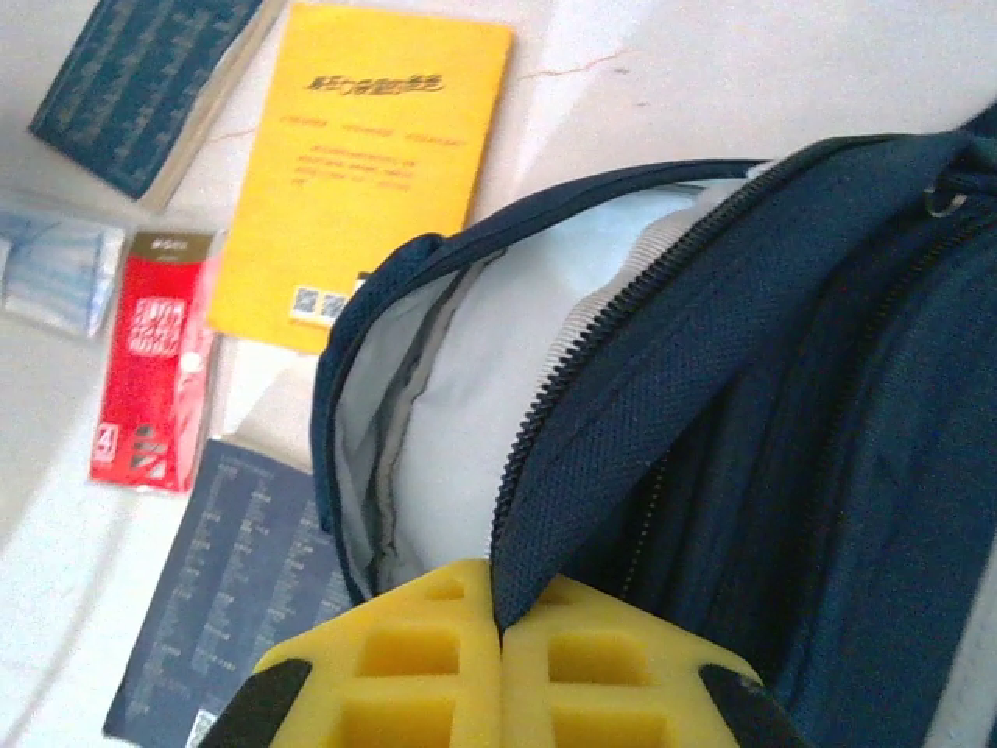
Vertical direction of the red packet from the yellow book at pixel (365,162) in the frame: down
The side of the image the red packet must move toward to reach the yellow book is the right.
